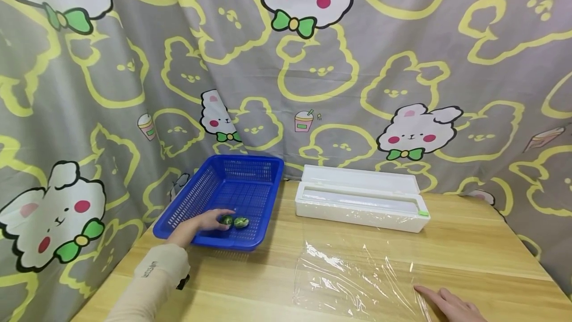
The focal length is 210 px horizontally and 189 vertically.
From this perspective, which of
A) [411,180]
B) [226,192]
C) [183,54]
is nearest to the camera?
[183,54]

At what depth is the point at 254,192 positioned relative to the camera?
2.317 ft

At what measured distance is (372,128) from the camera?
60.5 cm

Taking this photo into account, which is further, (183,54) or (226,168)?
(226,168)

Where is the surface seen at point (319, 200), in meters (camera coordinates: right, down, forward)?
(0.093, 0.118, 0.576)

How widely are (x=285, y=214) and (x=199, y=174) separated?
0.299 metres

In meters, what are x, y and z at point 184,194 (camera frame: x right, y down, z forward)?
(-0.284, 0.101, 0.583)

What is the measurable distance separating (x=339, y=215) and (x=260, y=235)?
23.0cm

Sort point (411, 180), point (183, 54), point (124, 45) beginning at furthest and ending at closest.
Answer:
1. point (411, 180)
2. point (183, 54)
3. point (124, 45)

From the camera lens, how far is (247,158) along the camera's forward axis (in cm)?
71.0

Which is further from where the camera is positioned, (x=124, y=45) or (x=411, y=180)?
(x=411, y=180)

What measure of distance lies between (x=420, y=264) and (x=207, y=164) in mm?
658

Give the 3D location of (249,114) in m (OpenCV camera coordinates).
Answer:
(-0.106, -0.153, 0.612)

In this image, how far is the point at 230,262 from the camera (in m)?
0.515

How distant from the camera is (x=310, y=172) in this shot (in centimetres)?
64.8

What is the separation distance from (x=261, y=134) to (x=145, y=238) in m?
0.463

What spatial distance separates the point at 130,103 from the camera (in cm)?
50.5

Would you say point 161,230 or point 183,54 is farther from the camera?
point 183,54

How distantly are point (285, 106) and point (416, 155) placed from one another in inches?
16.51

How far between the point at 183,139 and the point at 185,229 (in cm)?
40.1

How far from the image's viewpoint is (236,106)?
1.919 ft

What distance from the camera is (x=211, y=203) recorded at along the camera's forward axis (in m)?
0.671

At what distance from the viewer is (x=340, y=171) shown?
0.643 meters
